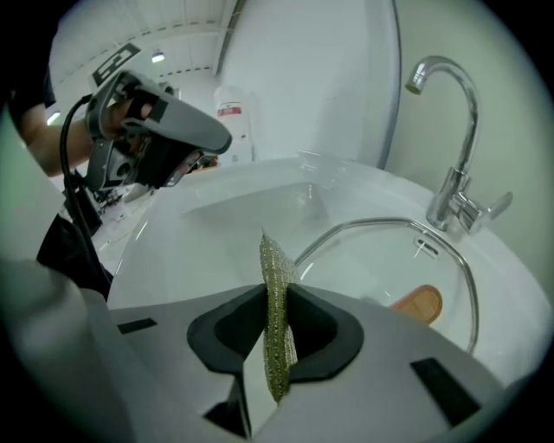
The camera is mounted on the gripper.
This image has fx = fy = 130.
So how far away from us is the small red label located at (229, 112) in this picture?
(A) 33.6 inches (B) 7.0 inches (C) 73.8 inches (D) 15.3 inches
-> A
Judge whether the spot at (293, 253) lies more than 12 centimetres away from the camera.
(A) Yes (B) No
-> A
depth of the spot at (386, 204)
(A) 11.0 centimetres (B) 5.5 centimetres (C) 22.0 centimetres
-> C
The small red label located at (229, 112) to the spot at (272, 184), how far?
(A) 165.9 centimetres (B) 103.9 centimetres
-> B
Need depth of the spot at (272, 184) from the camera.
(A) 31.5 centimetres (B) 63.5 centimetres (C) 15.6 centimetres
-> A
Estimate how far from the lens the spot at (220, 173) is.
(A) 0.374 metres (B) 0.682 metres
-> A
